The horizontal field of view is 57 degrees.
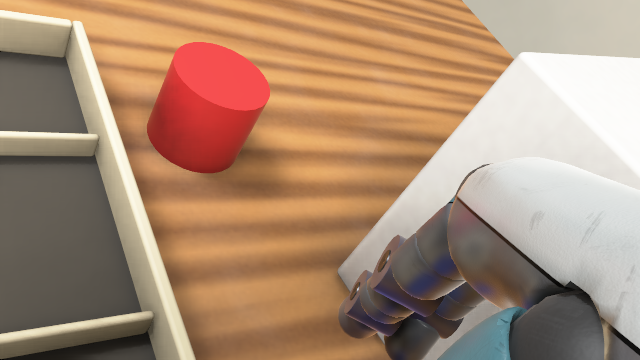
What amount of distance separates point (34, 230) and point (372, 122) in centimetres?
27.6

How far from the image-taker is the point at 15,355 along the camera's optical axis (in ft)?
0.708

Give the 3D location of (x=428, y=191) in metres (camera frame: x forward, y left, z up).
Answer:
(0.281, -0.051, -0.005)

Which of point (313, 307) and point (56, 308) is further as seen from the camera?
point (313, 307)

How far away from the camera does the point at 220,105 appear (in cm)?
30.6

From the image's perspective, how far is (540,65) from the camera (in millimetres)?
237

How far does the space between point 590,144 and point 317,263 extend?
0.163 meters

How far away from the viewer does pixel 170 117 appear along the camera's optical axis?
0.319 m

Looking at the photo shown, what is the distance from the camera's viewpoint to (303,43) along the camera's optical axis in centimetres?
50.2

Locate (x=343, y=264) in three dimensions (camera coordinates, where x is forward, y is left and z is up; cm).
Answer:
(33.0, -1.3, -4.7)

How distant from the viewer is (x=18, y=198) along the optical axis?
0.863 ft

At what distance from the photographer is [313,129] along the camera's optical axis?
0.422m

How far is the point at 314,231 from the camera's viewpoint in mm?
351

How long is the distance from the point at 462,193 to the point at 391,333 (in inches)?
3.75

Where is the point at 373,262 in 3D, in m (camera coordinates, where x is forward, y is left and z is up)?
(0.313, -0.028, -0.043)

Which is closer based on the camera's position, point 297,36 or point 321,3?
point 297,36

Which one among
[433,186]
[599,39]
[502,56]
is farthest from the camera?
[599,39]

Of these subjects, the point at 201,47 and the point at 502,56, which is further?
the point at 502,56

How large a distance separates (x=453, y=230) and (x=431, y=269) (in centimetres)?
3.9

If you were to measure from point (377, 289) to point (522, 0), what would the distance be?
98.7 cm

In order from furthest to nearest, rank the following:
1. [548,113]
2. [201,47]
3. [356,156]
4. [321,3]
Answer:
[321,3] > [356,156] > [201,47] > [548,113]

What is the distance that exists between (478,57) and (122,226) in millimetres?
513

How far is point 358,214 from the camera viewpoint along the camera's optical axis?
0.381 m
